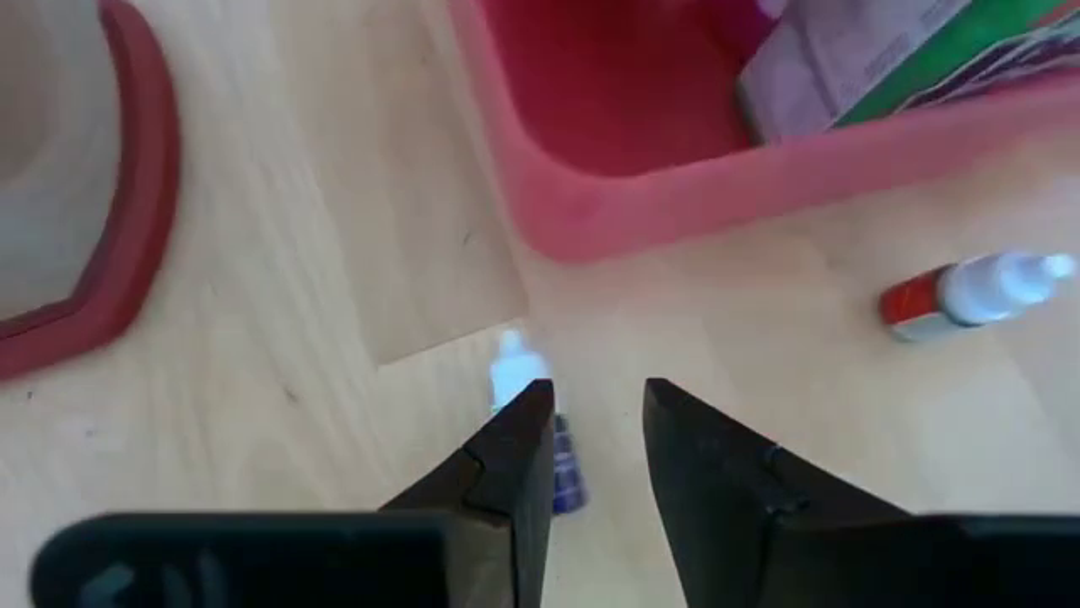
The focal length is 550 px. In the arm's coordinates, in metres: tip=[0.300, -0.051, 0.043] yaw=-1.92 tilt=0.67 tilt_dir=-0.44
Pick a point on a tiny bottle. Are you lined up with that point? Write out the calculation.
Tiny bottle: pixel (518, 369)
Going straight down, the gripper lands at: (568, 424)
Error right in the image ~ -0.014 m
Error up in the image ~ 0.015 m
Image right, in the arm's axes = (cos(yaw), sin(yaw)) = (cos(-1.92), sin(-1.92)) = (-0.342, -0.940)
Image up, in the arm's axes = (-sin(yaw), cos(yaw)) = (0.940, -0.342)
Move = error right * image right + error up * image up = -0.014 * (-0.342, -0.940) + 0.015 * (0.940, -0.342) = (0.019, 0.008) m
New position = tip + move = (0.300, -0.051) + (0.019, 0.008) = (0.319, -0.043) m
Distance to move = sqrt(0.019**2 + 0.008**2) = 0.021 m
Lined up (within 0.02 m)? 0.021 >= 0.02, so no
